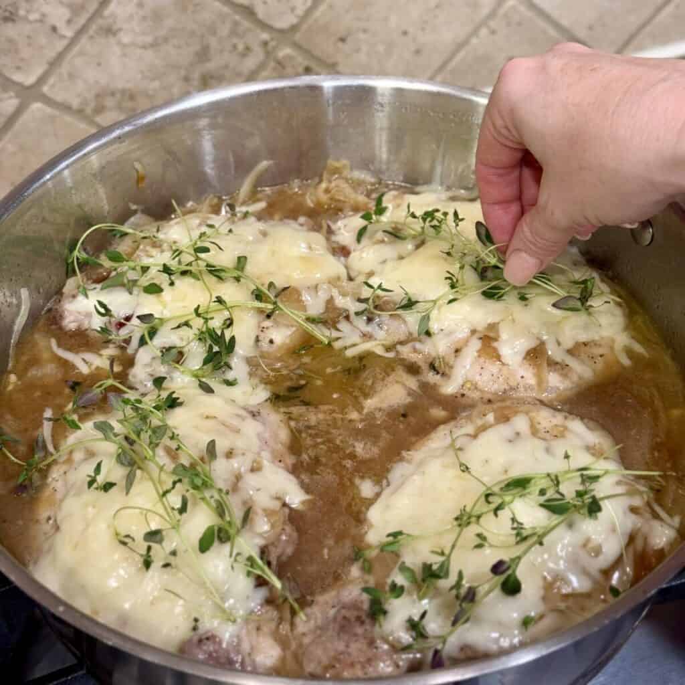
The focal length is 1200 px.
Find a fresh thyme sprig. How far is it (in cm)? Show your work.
Pixel: (512, 541)
Opposite edges: (372, 615), (663, 473)
Size in pixels = sqrt((663 - 372)^2 + (615 - 473)^2) = 324 px
Actual size ≈ 11.5 cm
Distance from the camera = focal length * actual size / size in pixels = 1200 * 11.5 / 324 = 42.6 cm
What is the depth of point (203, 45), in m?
0.61
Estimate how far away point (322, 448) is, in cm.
49.3
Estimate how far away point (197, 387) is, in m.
0.50
